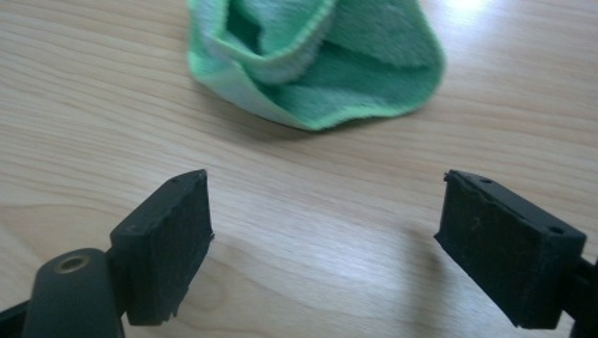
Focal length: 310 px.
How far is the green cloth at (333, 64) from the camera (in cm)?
14.1
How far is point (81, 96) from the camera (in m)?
0.16
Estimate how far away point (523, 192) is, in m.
0.12
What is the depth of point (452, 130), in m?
0.14
